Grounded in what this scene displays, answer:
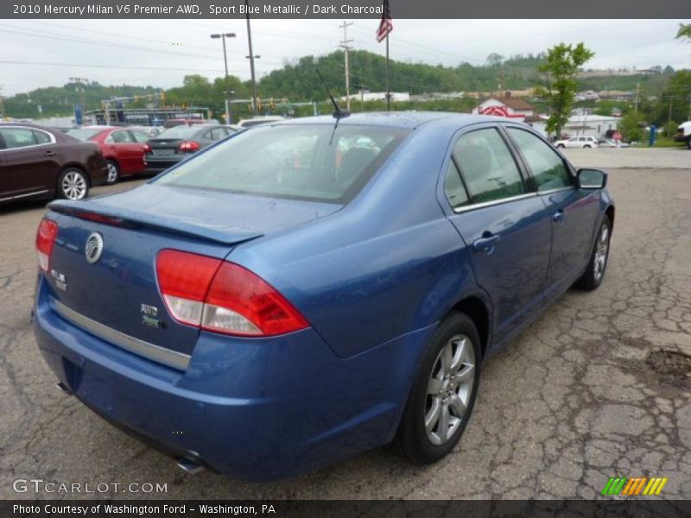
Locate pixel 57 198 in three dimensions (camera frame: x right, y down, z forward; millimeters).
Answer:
(-4910, -1038, 9156)

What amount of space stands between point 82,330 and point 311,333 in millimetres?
1074

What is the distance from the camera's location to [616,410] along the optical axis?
295 centimetres

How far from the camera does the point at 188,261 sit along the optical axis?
1.80 meters

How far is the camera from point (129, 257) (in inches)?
76.5

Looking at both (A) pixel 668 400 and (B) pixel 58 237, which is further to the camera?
(A) pixel 668 400

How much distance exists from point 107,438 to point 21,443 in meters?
0.42

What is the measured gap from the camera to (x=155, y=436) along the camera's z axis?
191cm

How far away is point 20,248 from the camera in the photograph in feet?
20.9

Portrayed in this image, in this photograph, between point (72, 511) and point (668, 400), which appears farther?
point (668, 400)

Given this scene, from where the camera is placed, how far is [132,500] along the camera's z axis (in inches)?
90.0

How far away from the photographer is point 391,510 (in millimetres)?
2221

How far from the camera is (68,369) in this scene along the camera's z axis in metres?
2.22

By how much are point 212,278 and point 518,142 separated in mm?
2464

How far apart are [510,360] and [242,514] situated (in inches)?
80.6

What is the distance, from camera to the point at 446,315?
238 cm

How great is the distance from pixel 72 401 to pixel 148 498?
1.01 metres

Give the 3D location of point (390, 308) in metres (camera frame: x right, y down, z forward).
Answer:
(0.17, 0.19, 2.04)

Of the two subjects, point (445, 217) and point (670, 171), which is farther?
point (670, 171)

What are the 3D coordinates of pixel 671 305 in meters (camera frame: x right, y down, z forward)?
(2.72, 0.39, 4.48)

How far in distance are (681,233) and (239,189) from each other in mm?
6653

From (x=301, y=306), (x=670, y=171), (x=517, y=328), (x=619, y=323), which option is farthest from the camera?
(x=670, y=171)

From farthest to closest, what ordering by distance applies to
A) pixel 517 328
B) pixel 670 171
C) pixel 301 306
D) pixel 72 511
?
1. pixel 670 171
2. pixel 517 328
3. pixel 72 511
4. pixel 301 306
